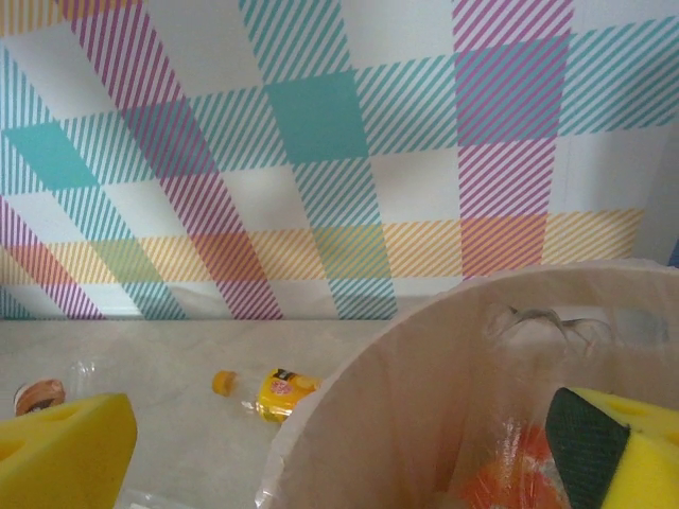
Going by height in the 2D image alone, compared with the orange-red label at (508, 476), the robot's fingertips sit higher.
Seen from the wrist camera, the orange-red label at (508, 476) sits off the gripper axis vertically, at 15.7 cm down.
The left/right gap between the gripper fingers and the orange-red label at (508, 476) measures 10.3 cm to the right.
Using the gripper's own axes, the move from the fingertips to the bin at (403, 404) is 3.4 cm to the right, 9.4 cm down and 9.3 cm forward.
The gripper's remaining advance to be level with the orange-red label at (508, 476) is 9.7 cm.
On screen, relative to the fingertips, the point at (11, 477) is lower.
